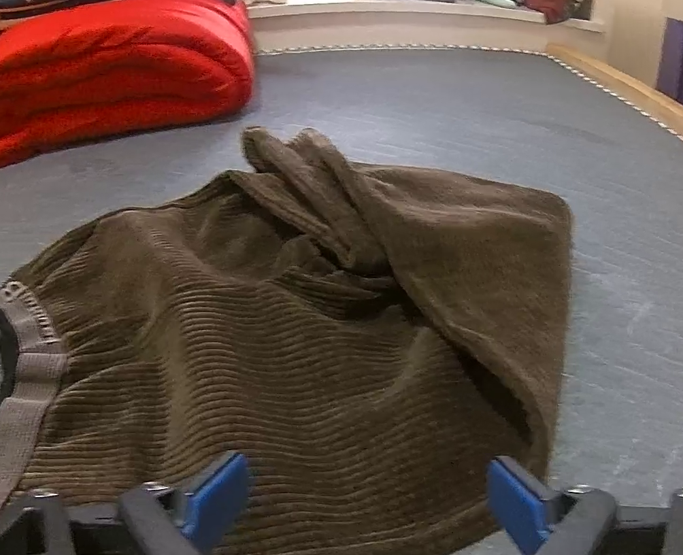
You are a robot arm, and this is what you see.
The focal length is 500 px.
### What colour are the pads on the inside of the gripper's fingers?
The pads on the gripper's fingers are blue.

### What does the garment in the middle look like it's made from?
Ribbed fabric, like corduroy

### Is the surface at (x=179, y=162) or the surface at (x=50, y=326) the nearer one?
The surface at (x=50, y=326)

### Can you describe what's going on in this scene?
A brown ribbed garment with a grey waistband lies rumpled on a grey surface, with part of it folded over and bunched up. A puffy red folded item sits behind it on the left, and two blue-padded gripper fingers reach in from the bottom.

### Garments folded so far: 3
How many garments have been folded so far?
3 garments

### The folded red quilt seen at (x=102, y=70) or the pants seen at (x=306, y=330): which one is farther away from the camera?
The folded red quilt

